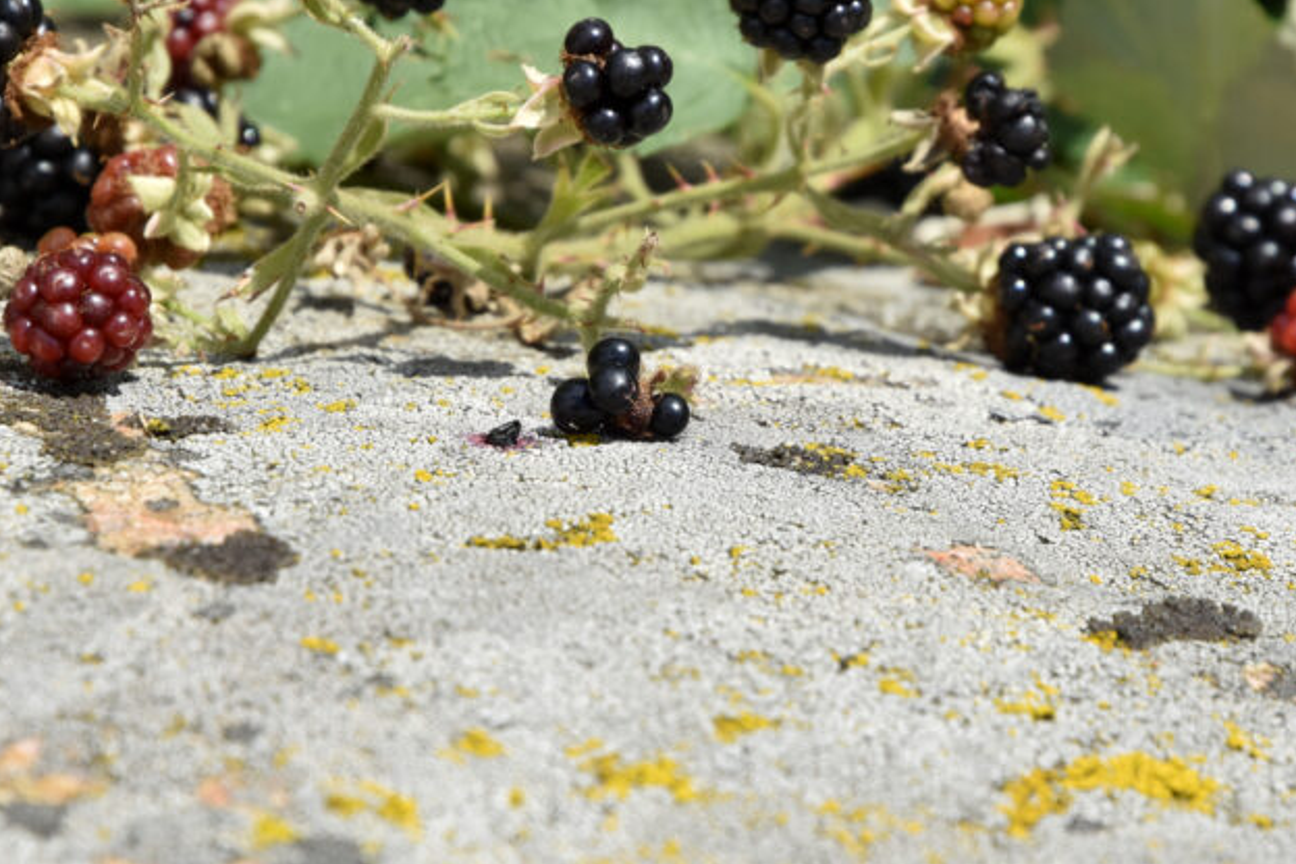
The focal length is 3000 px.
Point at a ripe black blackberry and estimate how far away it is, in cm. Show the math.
Position in the image: (1070, 308)
Edge pixels: (991, 318), (1149, 298)
Span in pixels = √((1149 - 991)² + (318 - 298)²) = 159 px
Physical span ≈ 1.6 cm
Distance = focal length × physical span / span in pixels = 3000 × 1.6 / 159 = 30.2 cm
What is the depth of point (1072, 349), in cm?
30.7
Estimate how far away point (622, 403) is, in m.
0.265
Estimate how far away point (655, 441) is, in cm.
26.8
